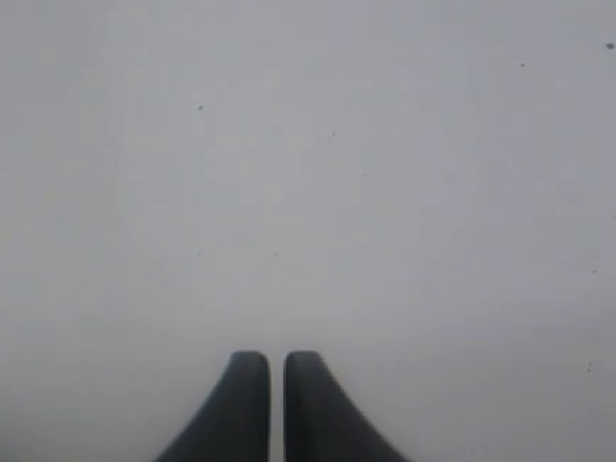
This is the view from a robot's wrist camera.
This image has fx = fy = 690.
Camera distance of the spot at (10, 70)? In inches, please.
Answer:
18.4in
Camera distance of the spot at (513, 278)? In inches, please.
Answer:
15.3in
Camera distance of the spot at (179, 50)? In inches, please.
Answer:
16.3in
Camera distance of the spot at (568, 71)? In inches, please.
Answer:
13.4in
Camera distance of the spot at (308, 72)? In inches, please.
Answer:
15.3in
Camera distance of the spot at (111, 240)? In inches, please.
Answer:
19.3in
